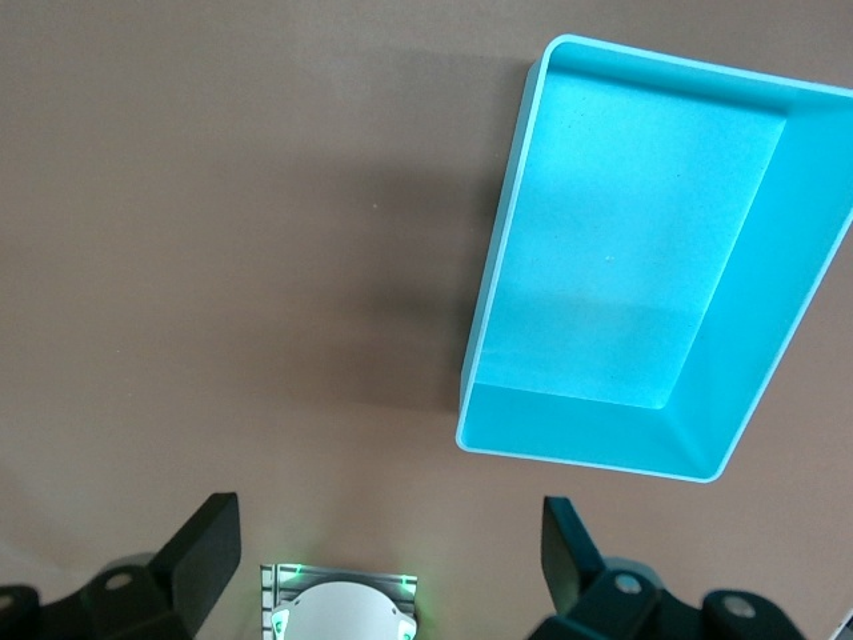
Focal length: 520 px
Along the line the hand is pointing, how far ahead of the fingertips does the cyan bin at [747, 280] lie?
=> 29cm
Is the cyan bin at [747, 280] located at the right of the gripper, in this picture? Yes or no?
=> yes
